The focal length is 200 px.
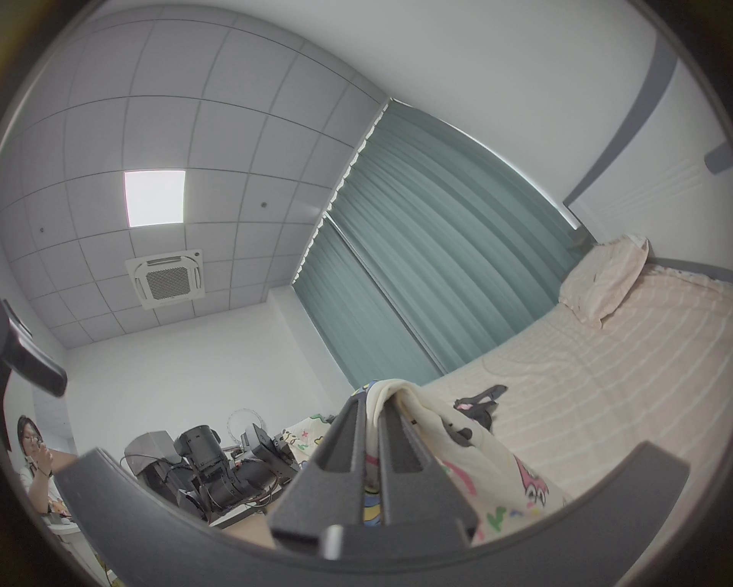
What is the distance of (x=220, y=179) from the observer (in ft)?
4.817

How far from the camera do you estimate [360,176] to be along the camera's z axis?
7.211 ft

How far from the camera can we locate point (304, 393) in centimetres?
286.5

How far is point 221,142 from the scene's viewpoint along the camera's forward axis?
1207mm

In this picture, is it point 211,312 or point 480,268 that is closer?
point 480,268

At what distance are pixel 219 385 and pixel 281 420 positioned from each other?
1055mm

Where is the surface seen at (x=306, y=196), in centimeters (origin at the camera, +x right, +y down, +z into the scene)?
(-75.5, -123.1, 230.6)

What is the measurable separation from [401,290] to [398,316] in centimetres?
30.8

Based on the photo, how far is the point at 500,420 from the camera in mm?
554

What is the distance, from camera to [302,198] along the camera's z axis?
2294 mm

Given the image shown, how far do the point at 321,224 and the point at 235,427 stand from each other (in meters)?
3.142

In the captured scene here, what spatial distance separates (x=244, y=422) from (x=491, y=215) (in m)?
3.730

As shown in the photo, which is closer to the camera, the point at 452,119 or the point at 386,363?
the point at 452,119

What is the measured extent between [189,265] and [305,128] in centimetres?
206.4

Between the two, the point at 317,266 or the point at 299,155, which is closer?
the point at 299,155

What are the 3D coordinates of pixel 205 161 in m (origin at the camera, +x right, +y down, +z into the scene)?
(-1.422, -1.172, 1.233)

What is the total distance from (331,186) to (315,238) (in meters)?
0.851

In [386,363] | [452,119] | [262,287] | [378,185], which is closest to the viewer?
[452,119]

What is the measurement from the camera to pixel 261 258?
105.36 inches

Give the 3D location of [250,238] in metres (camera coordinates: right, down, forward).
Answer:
(-1.479, -0.710, 2.272)

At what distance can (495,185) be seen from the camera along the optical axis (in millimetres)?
1336

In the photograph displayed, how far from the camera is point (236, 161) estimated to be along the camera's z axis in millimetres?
1442

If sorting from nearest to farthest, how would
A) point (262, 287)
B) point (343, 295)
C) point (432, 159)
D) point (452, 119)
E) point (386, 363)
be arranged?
point (452, 119), point (432, 159), point (386, 363), point (343, 295), point (262, 287)
